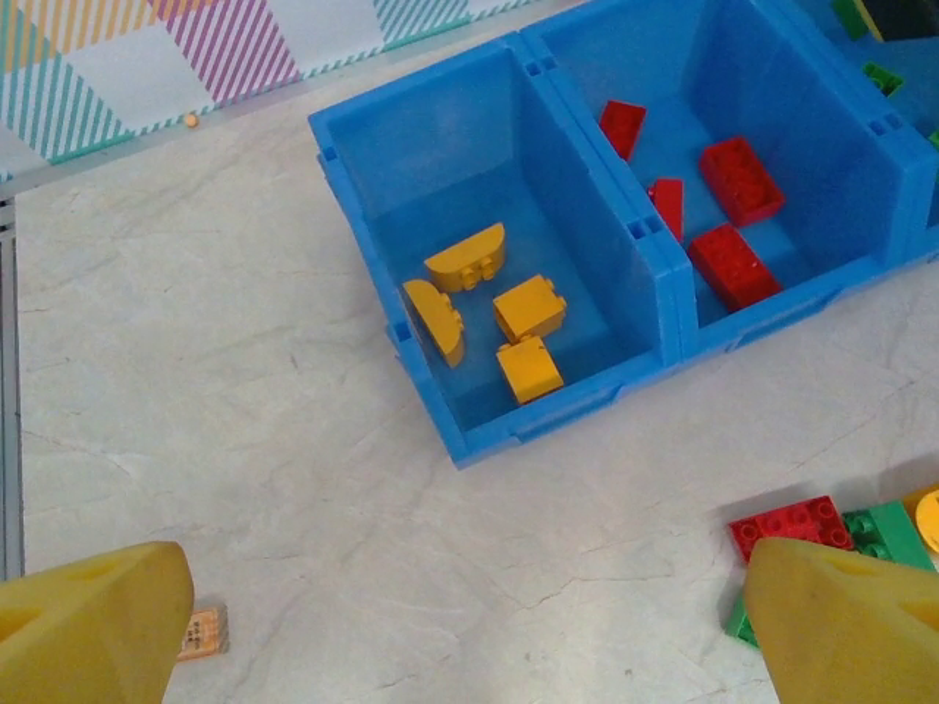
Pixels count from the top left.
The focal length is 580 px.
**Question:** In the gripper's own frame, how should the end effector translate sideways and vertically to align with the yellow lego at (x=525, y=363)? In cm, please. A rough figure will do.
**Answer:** 4 right; 10 down

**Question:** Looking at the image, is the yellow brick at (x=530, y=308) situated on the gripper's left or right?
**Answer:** right

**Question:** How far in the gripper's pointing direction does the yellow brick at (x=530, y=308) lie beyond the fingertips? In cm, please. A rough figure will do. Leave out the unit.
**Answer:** 30

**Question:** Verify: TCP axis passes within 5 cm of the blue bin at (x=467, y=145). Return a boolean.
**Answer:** True

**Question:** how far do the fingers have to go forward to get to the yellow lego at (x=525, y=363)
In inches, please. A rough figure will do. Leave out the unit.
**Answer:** 11

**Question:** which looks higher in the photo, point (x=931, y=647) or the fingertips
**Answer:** The fingertips

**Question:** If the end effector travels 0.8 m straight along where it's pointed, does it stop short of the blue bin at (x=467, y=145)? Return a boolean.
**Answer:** False

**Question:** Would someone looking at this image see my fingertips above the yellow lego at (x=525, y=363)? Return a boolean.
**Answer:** False

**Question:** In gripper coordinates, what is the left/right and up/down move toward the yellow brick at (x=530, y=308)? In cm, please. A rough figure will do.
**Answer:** 5 right; 7 down

